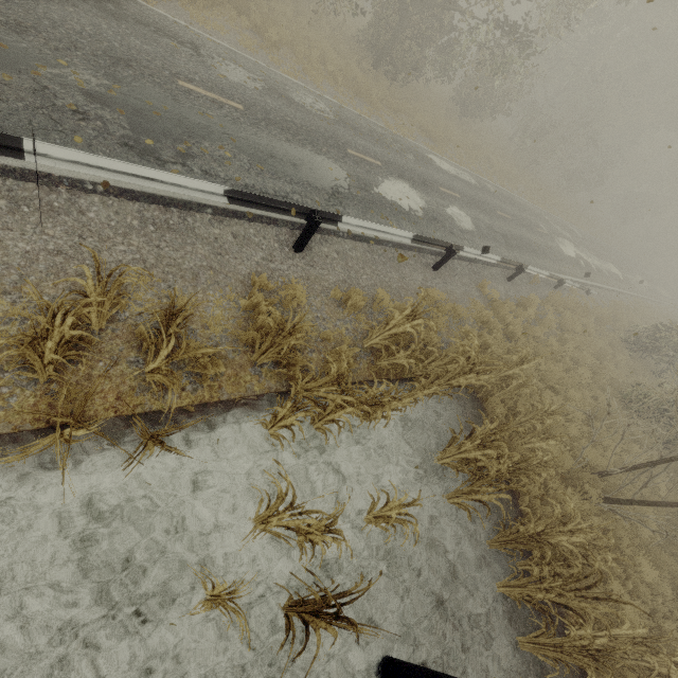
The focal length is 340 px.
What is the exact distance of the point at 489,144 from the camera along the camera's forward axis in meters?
27.3

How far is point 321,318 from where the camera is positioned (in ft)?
21.8

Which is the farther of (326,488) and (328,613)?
(326,488)

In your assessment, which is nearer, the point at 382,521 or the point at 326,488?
the point at 382,521

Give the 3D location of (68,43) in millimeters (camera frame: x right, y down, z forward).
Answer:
(-5049, -5504, 6324)

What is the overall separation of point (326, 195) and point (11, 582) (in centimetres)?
867

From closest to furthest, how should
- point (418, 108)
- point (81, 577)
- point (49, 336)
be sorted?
point (49, 336)
point (81, 577)
point (418, 108)

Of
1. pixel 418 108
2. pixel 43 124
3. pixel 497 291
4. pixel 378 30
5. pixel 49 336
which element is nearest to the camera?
pixel 49 336

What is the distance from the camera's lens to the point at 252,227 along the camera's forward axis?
6.86 m

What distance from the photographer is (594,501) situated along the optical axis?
7.98 m

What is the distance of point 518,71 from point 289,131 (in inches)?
586

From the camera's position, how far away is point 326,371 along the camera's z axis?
19.3ft

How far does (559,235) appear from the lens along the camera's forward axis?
23.4 meters

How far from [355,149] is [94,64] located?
7.17m

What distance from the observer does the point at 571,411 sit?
10.3 metres

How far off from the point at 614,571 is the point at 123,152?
1271 centimetres

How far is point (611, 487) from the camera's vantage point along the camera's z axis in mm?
9148

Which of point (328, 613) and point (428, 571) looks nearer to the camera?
point (328, 613)

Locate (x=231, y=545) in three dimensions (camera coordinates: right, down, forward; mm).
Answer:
(-1346, 2578, 4242)

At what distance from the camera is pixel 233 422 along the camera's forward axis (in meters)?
4.97
